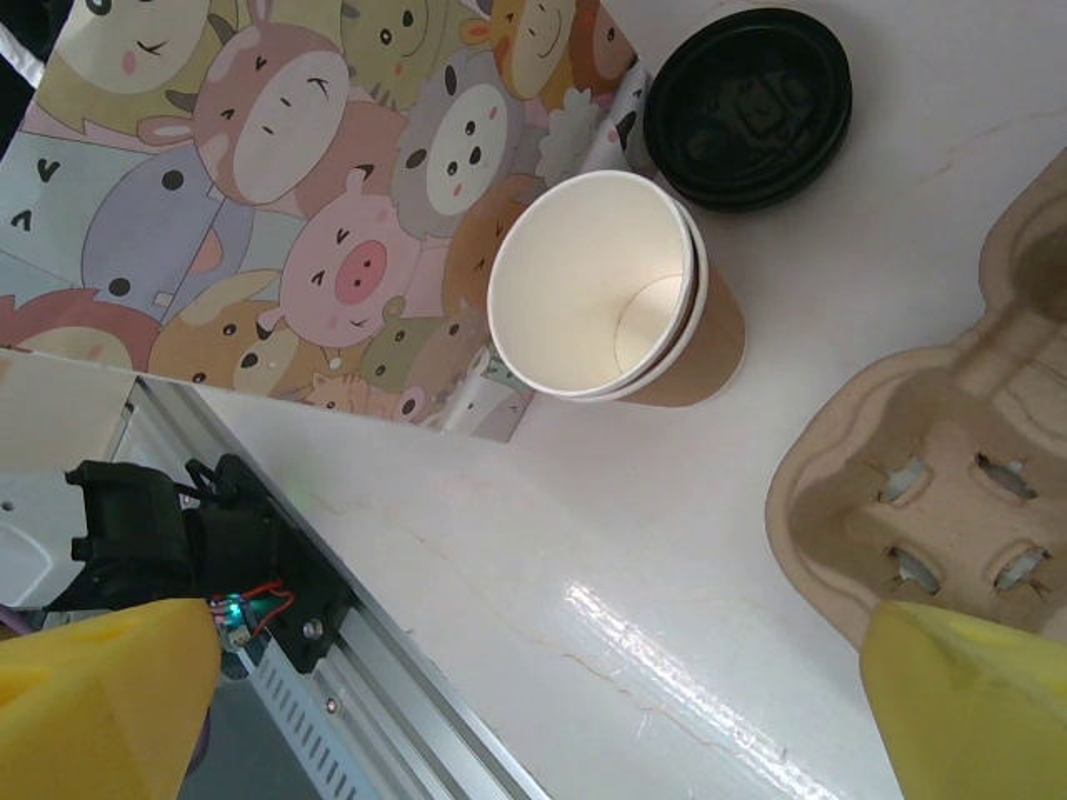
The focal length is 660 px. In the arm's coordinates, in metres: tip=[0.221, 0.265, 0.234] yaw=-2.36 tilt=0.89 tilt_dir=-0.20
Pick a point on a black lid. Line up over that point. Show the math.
Black lid: pixel (751, 100)
Where the gripper would land: (811, 589)
Offset right in the image ≈ -0.013 m
Offset up in the image ≈ 0.223 m
Image right, in the arm's axes = (cos(yaw), sin(yaw)) = (cos(-2.36), sin(-2.36)) = (-0.710, -0.704)
Image up, in the arm's axes = (-sin(yaw), cos(yaw)) = (0.704, -0.710)
Move = offset right * image right + offset up * image up = -0.013 * (-0.710, -0.704) + 0.223 * (0.704, -0.710) = (0.166, -0.149) m
Target = tip + move = (0.221, 0.265) + (0.166, -0.149) = (0.387, 0.116) m
Distance to move = sqrt(0.166^2 + (-0.149)^2) = 0.223 m
Lined up already (within 0.02 m)? 0.223 >= 0.02, so no
